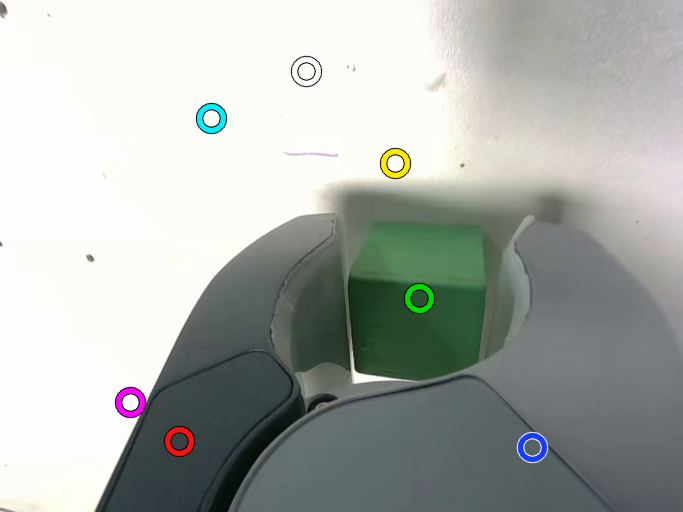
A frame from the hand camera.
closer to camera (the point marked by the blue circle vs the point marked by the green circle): point marked by the blue circle
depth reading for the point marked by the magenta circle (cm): 26.7
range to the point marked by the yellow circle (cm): 14.5
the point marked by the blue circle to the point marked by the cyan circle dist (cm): 14.5
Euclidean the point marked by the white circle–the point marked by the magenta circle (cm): 23.7
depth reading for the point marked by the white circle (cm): 13.7
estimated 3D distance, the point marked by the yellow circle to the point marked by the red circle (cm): 11.2
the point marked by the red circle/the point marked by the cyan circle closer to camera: point marked by the red circle
